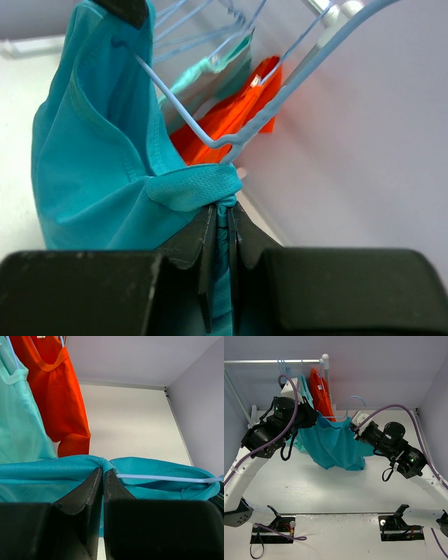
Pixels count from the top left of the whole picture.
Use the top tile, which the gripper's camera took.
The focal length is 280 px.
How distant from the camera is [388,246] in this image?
1.963 feet

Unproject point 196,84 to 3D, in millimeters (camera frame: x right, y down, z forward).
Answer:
(-36, -118, 396)

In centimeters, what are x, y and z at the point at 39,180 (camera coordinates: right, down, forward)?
(-13.4, 1.0, 20.2)

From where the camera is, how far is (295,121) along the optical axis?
642 millimetres

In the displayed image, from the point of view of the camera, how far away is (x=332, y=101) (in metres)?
0.576

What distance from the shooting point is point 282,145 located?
68.2 centimetres

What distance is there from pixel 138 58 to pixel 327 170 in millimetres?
546

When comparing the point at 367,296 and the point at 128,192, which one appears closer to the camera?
the point at 367,296

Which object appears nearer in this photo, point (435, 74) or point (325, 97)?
point (435, 74)

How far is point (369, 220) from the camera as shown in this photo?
23.89 inches

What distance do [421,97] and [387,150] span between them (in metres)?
0.111

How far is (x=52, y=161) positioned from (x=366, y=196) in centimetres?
59.5

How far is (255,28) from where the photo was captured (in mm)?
613

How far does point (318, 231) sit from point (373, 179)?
7.79 inches

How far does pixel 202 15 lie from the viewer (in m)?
0.692

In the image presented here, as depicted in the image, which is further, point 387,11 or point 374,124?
point 374,124

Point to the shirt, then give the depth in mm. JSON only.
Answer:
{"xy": [98, 175], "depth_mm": 188}

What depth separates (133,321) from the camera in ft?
0.103
